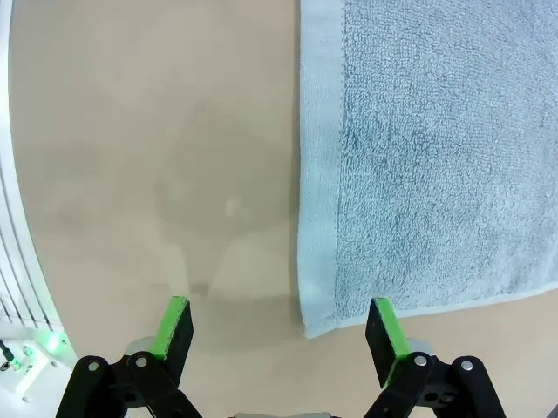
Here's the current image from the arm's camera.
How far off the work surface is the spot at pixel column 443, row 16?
0 millimeters

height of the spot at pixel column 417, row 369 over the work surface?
71 millimeters

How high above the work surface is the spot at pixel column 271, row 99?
0 millimeters

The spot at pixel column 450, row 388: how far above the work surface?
78 millimeters

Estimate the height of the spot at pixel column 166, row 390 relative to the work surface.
76 millimeters

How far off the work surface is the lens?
131 millimeters

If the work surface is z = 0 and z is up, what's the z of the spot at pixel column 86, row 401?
84 millimeters

